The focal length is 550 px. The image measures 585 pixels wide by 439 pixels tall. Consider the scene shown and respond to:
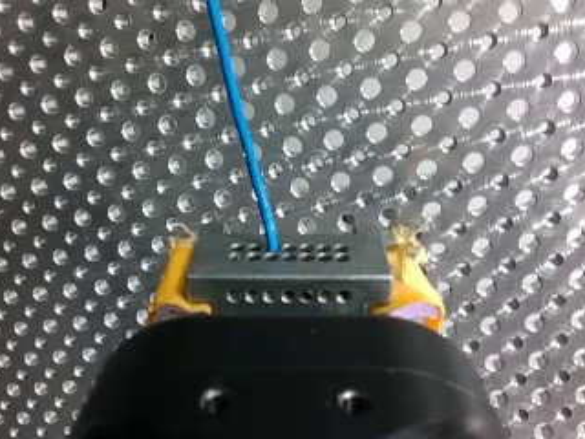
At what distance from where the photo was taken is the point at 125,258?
290mm

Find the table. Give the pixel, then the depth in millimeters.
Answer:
[39, 110], 276 millimeters

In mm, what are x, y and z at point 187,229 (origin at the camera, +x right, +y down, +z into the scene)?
(-54, 5, 279)

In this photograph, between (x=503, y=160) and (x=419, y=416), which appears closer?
(x=419, y=416)

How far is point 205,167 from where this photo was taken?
0.268m

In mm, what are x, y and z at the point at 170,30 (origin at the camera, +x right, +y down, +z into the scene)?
(-56, -87, 253)

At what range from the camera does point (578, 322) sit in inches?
10.05

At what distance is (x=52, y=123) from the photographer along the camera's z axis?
277mm

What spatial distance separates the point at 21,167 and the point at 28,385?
5.26 inches

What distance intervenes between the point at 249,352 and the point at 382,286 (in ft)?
0.140

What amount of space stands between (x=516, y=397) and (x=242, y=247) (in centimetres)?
20.8

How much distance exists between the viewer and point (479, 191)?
0.810ft

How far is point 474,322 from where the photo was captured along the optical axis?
26.5cm

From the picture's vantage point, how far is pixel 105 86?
26.6cm

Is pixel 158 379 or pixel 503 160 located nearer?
pixel 158 379

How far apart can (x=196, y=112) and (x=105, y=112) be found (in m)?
0.048

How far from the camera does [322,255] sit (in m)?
0.121

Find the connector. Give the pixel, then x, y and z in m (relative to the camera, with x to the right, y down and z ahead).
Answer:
(286, 266), at (-0.001, 0.010, 0.117)
